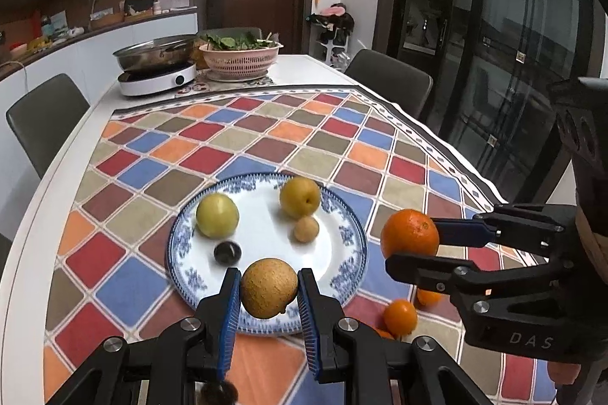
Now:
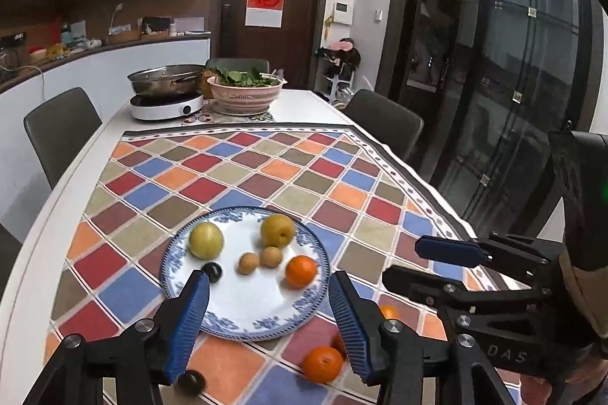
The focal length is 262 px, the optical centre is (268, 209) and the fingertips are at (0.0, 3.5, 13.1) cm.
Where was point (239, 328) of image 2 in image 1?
[270, 320]
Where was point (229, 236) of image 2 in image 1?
[243, 208]
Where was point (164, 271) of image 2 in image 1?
[170, 257]
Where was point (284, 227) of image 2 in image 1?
[308, 192]
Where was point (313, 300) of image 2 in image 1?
[353, 276]
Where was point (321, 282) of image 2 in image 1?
[358, 253]
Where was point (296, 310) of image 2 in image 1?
[335, 290]
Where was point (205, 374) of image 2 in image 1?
[235, 382]
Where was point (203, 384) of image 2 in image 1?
[234, 394]
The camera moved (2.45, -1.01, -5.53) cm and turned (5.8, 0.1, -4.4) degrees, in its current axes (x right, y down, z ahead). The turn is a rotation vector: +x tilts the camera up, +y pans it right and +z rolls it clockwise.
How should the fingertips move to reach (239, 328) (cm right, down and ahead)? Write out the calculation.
Same point in image 1: (270, 320)
Lens distortion: too large to triangulate
Depth ≈ 26.0 cm
Right of the camera ≈ -3.2 cm
Down from the camera ≈ 12.8 cm
Offset = (right, down, depth) - fingertips = (-3.2, 12.8, 26.0) - (0.0, 3.5, 13.1) = (-3.2, 9.3, 12.9) cm
Would the fingertips close on that exact spot? no
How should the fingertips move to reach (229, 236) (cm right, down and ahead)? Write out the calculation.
Same point in image 1: (243, 208)
Lens distortion: small
With the camera's turn undone = (243, 208) rotated by (-5.8, -0.1, 4.4) degrees = (242, 233)
Parallax in x = 242 - 229 = 13 px
Pixels from centre = 242 - 268 = -26 px
Depth = (focal length × move right - pixels from centre × move ahead) / parallax = (262 × 2.45 - (-26) × (-5.53)) / 13 = (641.9 - 143.78) / 13 = 498.12 / 13 = 38.3 cm
Right of the camera ≈ -5.9 cm
Down from the camera ≈ 3.9 cm
Offset = (right, down, depth) - fingertips = (-5.9, 3.9, 38.3) - (0.0, 3.5, 13.1) = (-5.9, 0.4, 25.2) cm
Would the fingertips close on that exact spot? no
